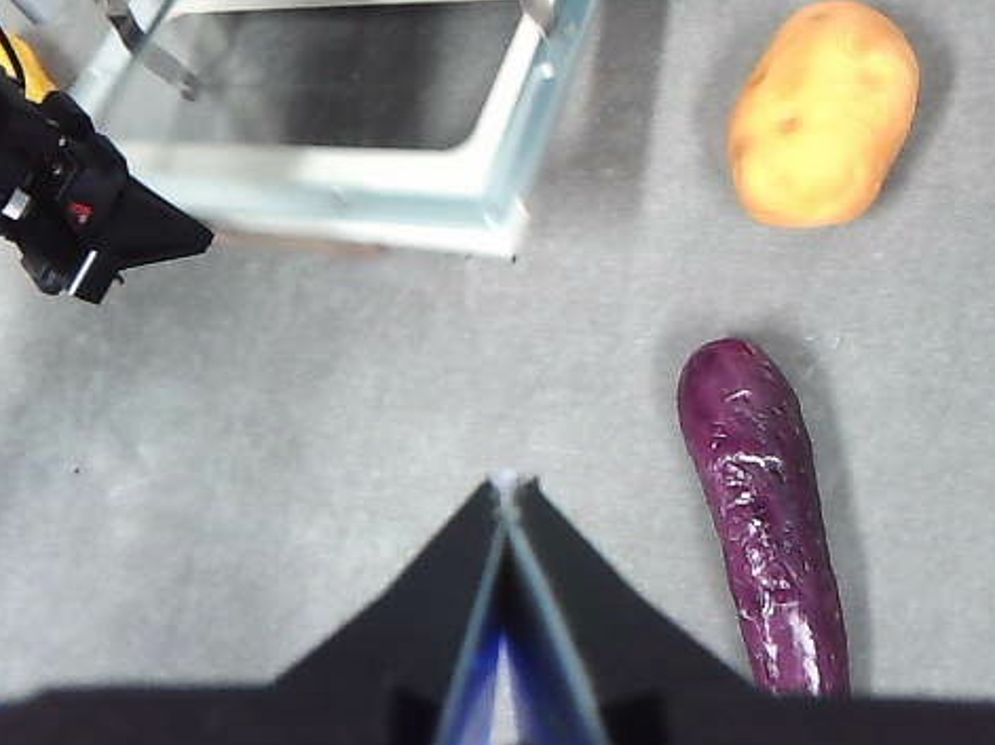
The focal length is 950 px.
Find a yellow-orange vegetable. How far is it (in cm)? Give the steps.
Pixel: (820, 125)
Edge pixels: (769, 223), (875, 11)
Apparent span = sqrt((875 - 769)^2 + (223 - 11)^2) = 237 px
Real span: about 8.8 cm
Depth = focal length * real span / apparent span = 950 * 8.8 / 237 = 35.3 cm
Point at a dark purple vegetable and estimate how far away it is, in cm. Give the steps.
Pixel: (740, 414)
Edge pixels: (719, 535), (818, 506)
Apparent span = sqrt((818 - 719)^2 + (535 - 506)^2) = 103 px
Real span: about 3.7 cm
Depth = focal length * real span / apparent span = 950 * 3.7 / 103 = 34.1 cm
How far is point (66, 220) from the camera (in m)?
0.37
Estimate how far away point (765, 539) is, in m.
0.33
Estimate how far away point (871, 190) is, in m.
0.36
